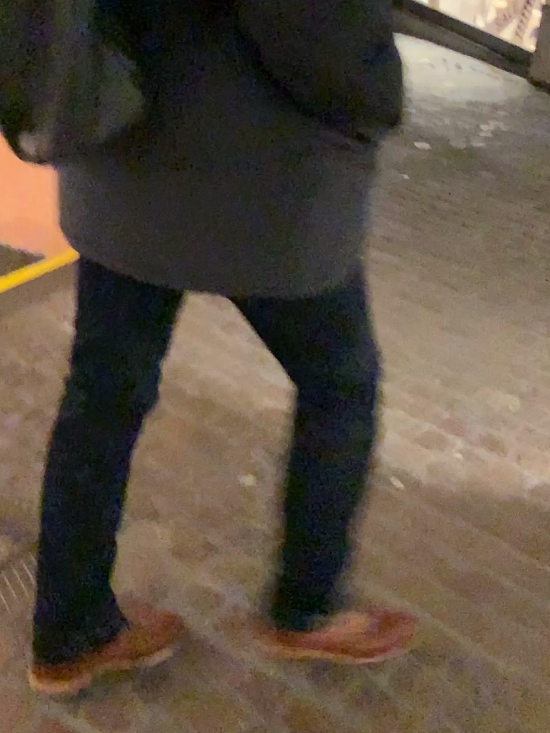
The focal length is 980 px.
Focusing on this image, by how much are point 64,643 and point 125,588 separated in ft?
0.94

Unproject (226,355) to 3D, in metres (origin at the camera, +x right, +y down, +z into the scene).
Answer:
(-0.13, -0.03, 2.54)

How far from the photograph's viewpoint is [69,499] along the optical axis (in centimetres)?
151

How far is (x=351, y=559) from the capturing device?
203 centimetres

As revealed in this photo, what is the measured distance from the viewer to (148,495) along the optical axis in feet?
7.10

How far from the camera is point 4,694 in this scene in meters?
1.62

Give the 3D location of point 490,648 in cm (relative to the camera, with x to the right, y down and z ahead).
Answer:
(40, 52, 185)

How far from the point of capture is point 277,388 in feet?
7.57

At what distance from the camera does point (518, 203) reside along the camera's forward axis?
4.31 metres

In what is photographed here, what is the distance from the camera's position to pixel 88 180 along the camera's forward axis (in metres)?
1.12

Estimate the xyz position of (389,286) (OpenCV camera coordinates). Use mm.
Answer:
(385, -271, 3347)

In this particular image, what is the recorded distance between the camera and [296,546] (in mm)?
1658

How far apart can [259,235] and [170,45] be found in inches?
9.6

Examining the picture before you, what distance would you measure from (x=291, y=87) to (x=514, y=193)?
11.8ft

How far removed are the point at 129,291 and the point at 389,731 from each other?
2.82ft

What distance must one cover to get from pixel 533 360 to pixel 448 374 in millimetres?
308

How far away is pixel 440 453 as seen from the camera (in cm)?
243

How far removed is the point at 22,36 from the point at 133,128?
0.16 meters
